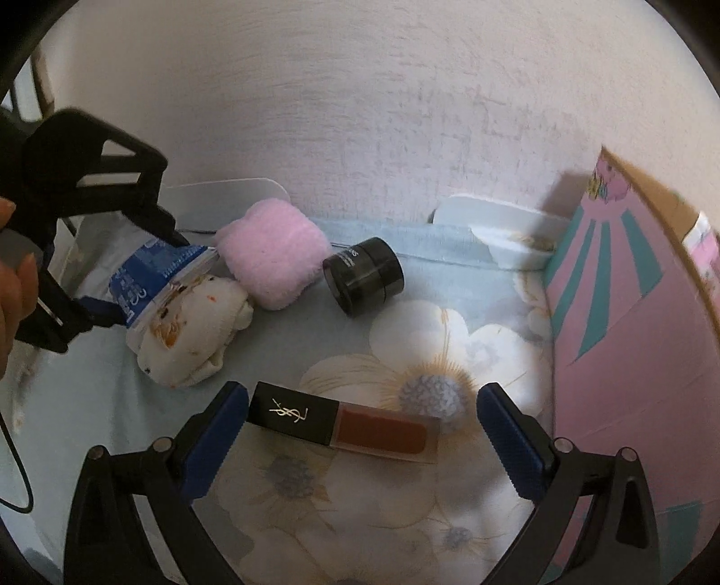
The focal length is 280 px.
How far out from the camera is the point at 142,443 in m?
0.121

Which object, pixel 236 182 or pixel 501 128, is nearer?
pixel 501 128

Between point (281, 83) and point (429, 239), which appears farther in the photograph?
point (429, 239)

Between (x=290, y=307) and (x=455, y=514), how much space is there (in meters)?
0.149

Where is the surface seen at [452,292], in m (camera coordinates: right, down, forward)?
(0.061, -0.009, 0.171)

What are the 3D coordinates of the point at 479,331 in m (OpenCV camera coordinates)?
(0.073, 0.016, 0.155)

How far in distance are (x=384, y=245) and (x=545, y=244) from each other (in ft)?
0.408

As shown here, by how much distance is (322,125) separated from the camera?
147 mm

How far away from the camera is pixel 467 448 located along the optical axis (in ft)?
0.355

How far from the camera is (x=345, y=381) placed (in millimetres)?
142

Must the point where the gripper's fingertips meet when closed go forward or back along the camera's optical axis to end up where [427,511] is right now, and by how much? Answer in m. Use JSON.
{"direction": "back", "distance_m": 0.038}

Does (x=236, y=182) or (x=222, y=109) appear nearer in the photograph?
(x=222, y=109)

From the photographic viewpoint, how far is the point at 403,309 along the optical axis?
166 millimetres

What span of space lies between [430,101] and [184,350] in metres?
0.196

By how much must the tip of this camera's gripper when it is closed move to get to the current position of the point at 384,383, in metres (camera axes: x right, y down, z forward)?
(0.012, 0.004, 0.010)

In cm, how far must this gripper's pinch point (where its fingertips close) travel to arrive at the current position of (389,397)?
1.9

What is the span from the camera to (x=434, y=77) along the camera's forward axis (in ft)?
0.348

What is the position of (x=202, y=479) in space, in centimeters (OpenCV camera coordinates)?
(-4.8, 5.3, 6.2)

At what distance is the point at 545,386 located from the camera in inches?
4.97

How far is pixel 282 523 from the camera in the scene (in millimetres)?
91

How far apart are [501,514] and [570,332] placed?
10.2 centimetres

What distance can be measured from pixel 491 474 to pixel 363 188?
0.190 m

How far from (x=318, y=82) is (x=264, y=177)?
8.8 centimetres

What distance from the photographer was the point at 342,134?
0.490 feet

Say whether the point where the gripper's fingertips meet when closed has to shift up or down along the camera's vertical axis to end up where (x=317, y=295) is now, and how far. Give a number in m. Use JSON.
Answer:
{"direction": "up", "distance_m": 0.043}
